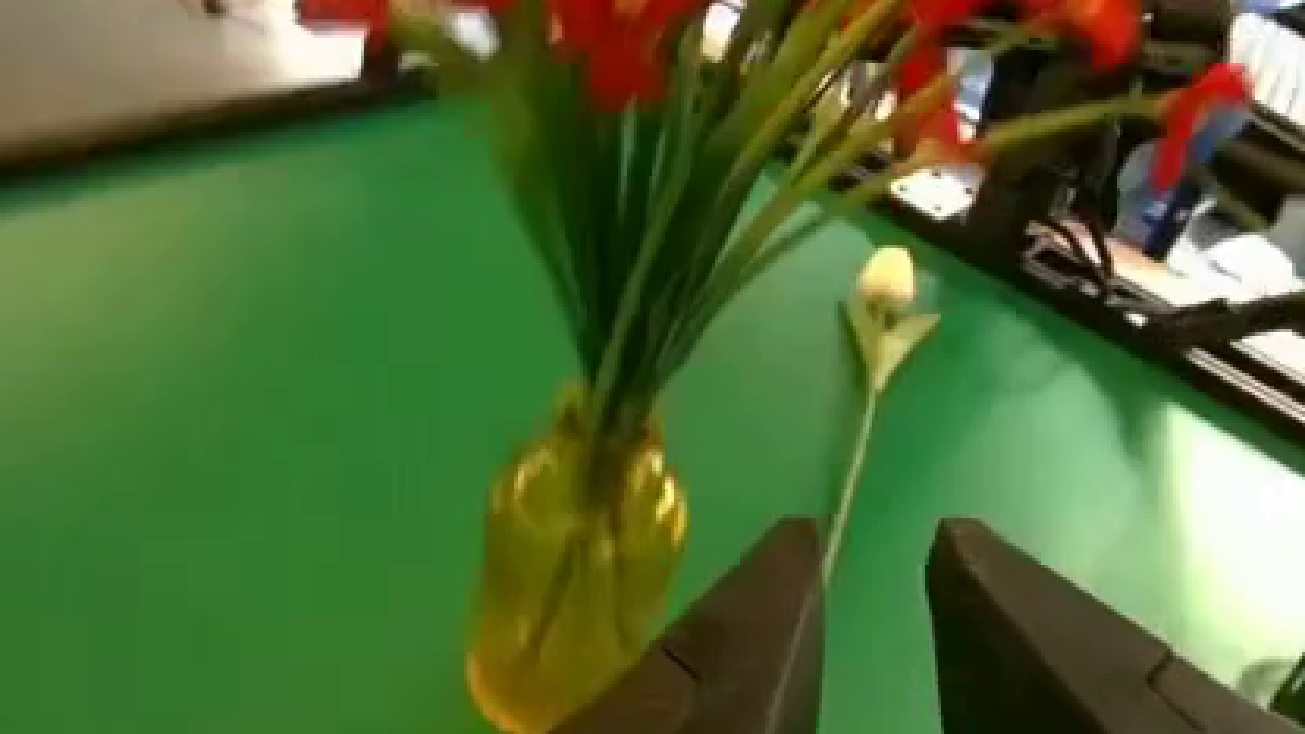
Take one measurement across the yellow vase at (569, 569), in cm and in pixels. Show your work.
Real span ≈ 6.1 cm
Edge pixels: (484, 544), (664, 598)
Span in pixels = √((664 - 484)² + (598 - 544)²) = 188 px
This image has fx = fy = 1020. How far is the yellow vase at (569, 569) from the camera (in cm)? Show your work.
Depth = focal length × real span / span in pixels = 1020 × 6.1 / 188 = 33.1 cm
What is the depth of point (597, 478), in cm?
30.8
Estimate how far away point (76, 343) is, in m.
0.445
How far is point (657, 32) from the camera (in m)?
0.233
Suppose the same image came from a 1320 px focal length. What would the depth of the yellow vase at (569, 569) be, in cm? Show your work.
Depth = focal length × real span / span in pixels = 1320 × 6.1 / 188 = 42.8 cm
